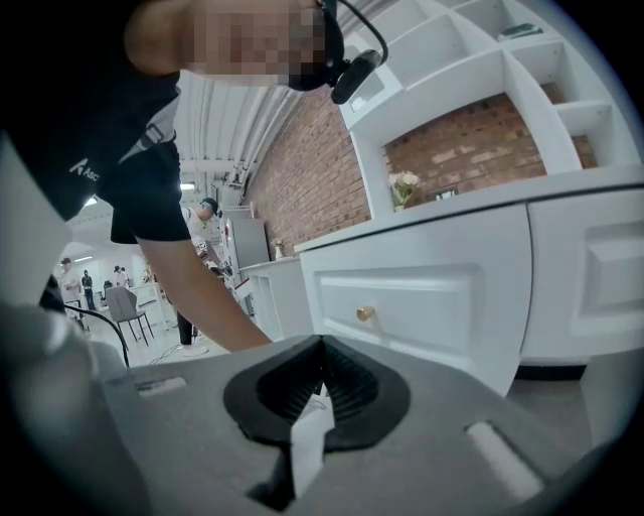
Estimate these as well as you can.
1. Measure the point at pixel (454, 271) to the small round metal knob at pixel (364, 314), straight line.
0.137 m
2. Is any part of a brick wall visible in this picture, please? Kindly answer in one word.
Yes
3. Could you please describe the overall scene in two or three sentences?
A wide-angle view shows a gripper with dark, ridged jaws in front of white furniture, with open shelving set against a brick wall. A person in a dark short-sleeved top leans in from the upper left, wearing something dark on their head. Behind them is a bright, open room with other people and a chair.
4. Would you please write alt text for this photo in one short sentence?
A person in a dark top leans over a gripper beside white cabinets in a bright room.
